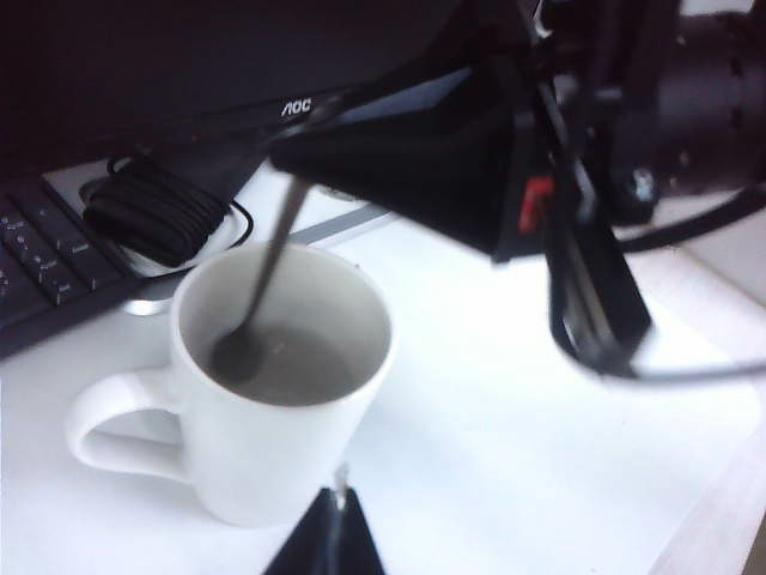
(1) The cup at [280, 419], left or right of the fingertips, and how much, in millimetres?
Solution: 28 millimetres left to line up with the cup at [280, 419].
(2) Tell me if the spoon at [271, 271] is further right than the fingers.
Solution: no
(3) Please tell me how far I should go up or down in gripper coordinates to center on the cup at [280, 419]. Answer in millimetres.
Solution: The gripper's vertical error to the cup at [280, 419], expressed in its own frame, is 43 millimetres down.
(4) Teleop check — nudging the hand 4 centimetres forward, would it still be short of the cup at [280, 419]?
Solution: yes
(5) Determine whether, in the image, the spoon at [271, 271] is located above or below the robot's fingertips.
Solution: The spoon at [271, 271] appears above the robot's fingertips in the image.
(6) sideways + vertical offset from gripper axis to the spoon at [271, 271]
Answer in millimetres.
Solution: Aligning the claw with the spoon at [271, 271] in the gripper's own frame takes 43 millimetres left and 23 millimetres down.
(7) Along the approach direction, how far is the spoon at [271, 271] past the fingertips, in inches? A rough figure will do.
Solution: Approx. 5 inches.
